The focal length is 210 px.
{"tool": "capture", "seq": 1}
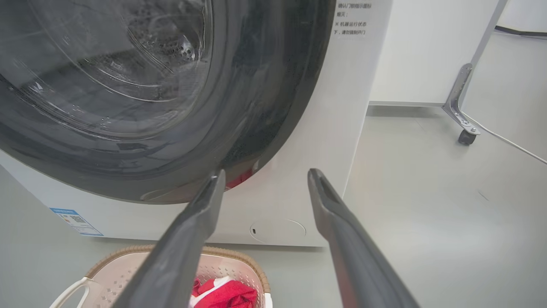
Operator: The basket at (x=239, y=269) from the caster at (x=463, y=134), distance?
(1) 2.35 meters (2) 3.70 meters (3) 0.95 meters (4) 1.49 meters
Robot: (3) 0.95 meters
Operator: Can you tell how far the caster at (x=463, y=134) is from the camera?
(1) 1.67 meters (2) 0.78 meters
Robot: (2) 0.78 meters
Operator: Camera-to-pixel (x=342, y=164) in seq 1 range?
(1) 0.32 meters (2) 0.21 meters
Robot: (1) 0.32 meters
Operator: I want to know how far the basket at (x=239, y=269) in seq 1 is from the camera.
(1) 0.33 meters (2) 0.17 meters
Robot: (1) 0.33 meters
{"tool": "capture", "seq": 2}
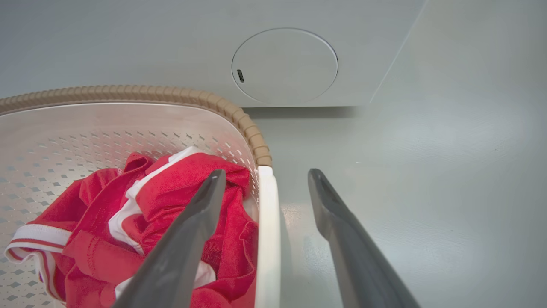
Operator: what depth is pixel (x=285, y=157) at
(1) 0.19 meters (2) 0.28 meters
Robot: (2) 0.28 meters
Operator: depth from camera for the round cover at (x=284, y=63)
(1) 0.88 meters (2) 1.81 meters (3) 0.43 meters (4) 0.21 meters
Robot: (4) 0.21 meters
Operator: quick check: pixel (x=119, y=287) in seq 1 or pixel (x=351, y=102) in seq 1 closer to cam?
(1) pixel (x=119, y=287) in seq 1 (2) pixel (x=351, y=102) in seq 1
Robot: (2) pixel (x=351, y=102) in seq 1
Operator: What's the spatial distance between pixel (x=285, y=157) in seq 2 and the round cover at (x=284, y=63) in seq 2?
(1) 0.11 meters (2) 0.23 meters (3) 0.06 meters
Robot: (1) 0.11 meters
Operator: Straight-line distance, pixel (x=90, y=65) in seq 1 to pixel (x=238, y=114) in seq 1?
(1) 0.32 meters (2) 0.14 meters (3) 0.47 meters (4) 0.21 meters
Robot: (4) 0.21 meters
